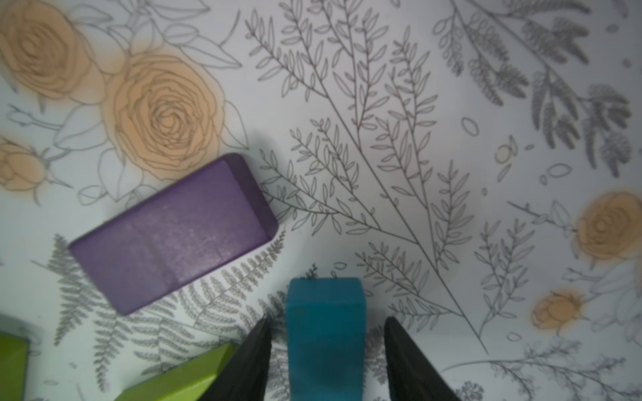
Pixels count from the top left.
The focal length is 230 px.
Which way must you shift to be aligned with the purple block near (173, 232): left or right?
left
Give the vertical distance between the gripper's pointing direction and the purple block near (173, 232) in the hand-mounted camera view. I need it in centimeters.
up by 4.7
